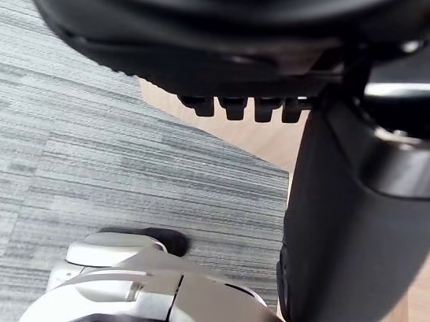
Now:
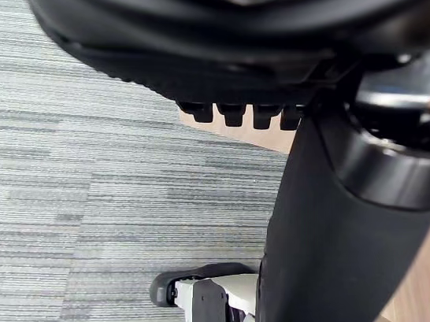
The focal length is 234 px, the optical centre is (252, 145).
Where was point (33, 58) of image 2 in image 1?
[3, 7]
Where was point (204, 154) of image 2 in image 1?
[161, 133]
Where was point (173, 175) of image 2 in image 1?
[129, 147]
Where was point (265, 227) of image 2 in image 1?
[206, 205]
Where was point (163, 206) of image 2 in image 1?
[115, 172]
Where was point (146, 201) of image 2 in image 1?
[100, 165]
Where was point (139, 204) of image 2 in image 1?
[92, 167]
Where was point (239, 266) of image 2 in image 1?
[177, 233]
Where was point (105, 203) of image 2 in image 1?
[60, 161]
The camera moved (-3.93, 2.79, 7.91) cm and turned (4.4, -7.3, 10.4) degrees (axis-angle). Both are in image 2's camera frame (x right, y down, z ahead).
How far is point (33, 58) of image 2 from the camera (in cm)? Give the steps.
In image 1: (3, 7)
Lens distortion: too large to triangulate
Depth by eye ≈ 53.0 cm
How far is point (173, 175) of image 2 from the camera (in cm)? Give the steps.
In image 1: (129, 147)
Lens distortion: small
Corrected for the turn = (129, 147) rotated by (-4.4, 7.3, -10.4) degrees = (168, 183)
Shift in y = 183 - 175 = 8 px, too small to triangulate
Depth by eye ≈ 51.8 cm
